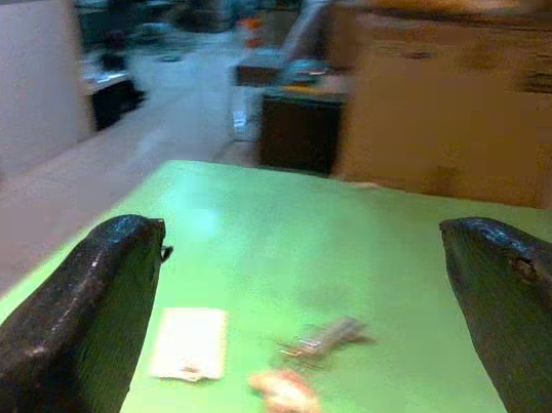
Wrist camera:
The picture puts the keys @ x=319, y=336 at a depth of 0.382 m.
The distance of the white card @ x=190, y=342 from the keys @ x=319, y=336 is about 0.116 m.
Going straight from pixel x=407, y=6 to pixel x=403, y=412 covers 0.589 m.
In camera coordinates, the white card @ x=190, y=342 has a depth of 0.376 m.
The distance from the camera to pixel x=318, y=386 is 0.346 m.
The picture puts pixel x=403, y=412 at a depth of 0.334 m.
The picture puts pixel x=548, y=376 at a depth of 0.071 m.
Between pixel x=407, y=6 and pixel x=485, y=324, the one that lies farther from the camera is pixel x=407, y=6.
